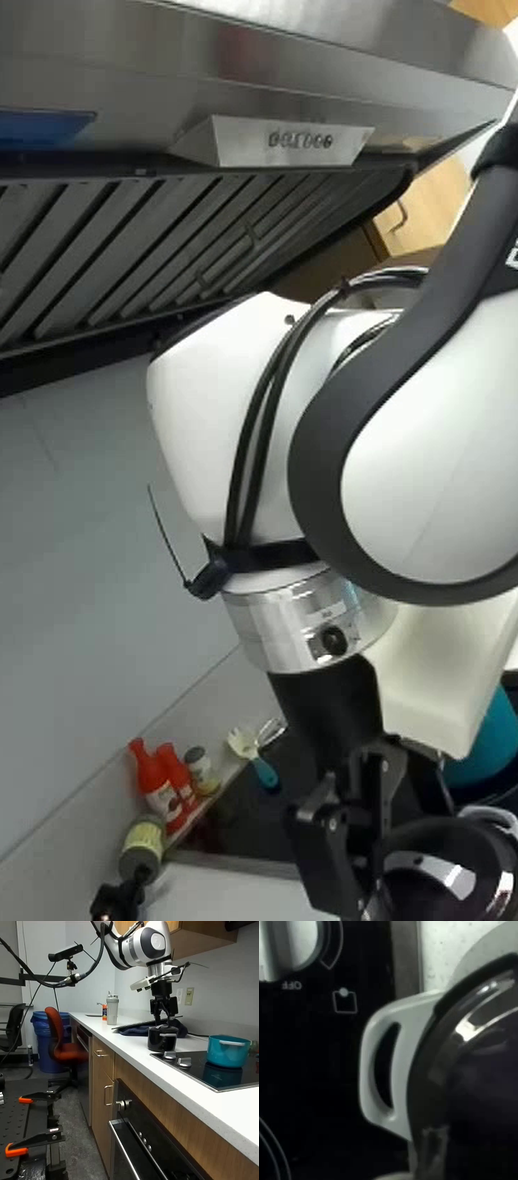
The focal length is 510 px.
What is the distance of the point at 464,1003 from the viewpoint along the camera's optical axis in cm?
14.8

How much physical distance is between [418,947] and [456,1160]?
0.12 meters

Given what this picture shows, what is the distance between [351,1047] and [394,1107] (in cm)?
7.7

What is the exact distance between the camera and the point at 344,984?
24.4 cm

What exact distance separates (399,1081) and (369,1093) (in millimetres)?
12

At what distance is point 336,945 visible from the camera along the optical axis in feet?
0.78

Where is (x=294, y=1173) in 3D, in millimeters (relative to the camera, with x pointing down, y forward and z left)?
(71, 304, 53)

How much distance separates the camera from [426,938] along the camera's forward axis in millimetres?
231

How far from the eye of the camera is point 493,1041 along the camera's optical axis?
146 millimetres

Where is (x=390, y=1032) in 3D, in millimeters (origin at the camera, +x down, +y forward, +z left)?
(-6, 181, -1)

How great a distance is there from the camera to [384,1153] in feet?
0.93

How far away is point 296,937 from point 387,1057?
0.08 m

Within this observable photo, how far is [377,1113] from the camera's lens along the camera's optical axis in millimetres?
186

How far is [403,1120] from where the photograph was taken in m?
0.18

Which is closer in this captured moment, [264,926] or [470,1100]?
[470,1100]

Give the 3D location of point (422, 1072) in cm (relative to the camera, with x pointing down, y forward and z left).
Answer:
(0.7, 16.0, -1.1)

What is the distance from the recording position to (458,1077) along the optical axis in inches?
6.07

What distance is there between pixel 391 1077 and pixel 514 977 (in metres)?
0.06

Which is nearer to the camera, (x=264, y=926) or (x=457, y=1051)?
(x=457, y=1051)
